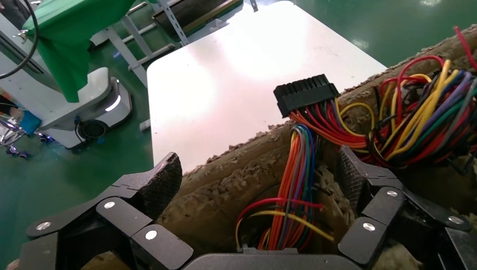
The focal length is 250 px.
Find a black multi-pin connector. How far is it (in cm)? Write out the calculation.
Pixel: (304, 94)
Endpoints: (300, 79), (310, 104)
Apparent span = sqrt((310 - 300)^2 + (104 - 79)^2) = 27 px
True span ≈ 1.9 cm
Depth = focal length * true span / apparent span = 250 * 1.9 / 27 = 17.6 cm
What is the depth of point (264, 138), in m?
0.18
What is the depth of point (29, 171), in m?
1.98
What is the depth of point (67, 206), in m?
1.56
